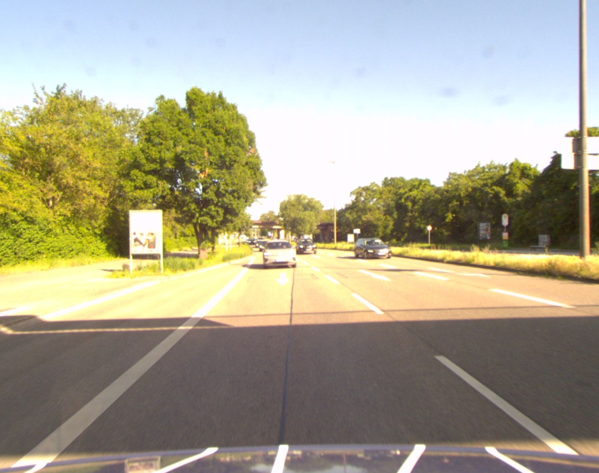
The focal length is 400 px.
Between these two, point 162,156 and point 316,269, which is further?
point 162,156

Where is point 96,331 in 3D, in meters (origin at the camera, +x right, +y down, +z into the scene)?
(-4.05, 1.88, 7.80)

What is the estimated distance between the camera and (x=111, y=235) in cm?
3107

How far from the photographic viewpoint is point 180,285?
15.8 meters

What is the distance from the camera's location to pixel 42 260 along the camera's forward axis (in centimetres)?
2072

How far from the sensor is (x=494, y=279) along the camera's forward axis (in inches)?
542

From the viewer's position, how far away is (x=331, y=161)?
55523 mm

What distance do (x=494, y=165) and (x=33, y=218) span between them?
54.7 m

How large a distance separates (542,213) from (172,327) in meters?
46.7

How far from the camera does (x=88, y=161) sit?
2356cm

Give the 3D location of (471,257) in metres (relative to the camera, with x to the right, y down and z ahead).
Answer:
(8.31, 1.05, 20.03)

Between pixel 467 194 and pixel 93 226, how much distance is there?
46.5 metres

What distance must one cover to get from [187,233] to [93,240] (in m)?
45.1

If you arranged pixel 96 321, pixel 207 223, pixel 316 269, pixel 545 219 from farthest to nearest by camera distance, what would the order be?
pixel 545 219, pixel 207 223, pixel 316 269, pixel 96 321

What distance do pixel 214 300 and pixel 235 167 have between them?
53.3 feet

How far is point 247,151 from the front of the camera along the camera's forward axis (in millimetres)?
27915

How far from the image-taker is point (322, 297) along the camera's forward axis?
10.8m

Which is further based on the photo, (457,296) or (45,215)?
(45,215)

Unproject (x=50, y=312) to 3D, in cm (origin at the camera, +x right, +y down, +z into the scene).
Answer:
(-574, 174, 897)

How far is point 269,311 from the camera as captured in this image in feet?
30.7

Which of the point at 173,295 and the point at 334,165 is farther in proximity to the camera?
the point at 334,165

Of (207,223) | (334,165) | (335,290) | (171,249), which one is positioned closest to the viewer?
(335,290)

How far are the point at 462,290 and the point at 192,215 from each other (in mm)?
24526
